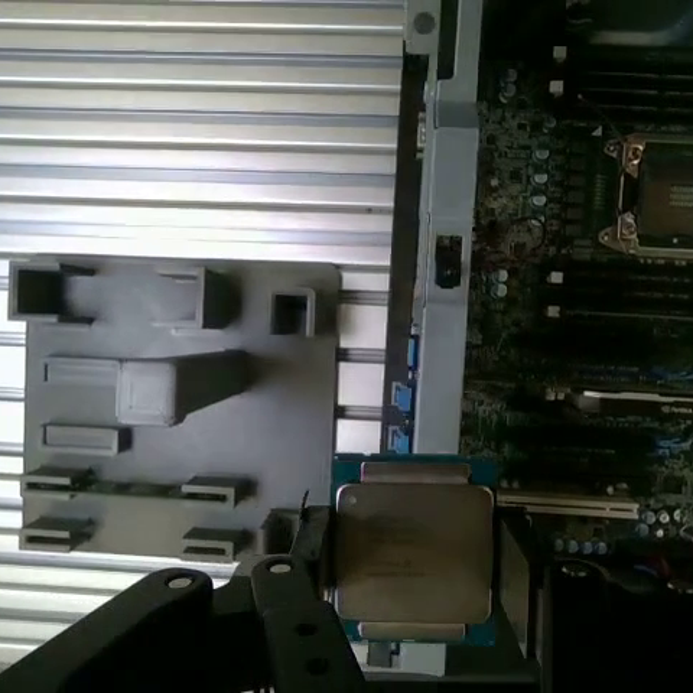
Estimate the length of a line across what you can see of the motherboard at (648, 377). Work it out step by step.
Actual size ≈ 30.2 cm
Edges: (644, 545), (658, 67)
Apparent size = sqrt((658 - 644)^2 + (545 - 67)^2) = 478 px
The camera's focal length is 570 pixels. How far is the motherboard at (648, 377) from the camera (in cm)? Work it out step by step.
Depth = focal length * actual size / apparent size = 570 * 30.2 / 478 = 36.0 cm
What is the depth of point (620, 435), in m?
0.364
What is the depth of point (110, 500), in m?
0.395
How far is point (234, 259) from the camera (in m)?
0.390
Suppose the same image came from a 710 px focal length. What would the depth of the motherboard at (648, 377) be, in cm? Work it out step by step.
Depth = focal length * actual size / apparent size = 710 * 30.2 / 478 = 44.9 cm
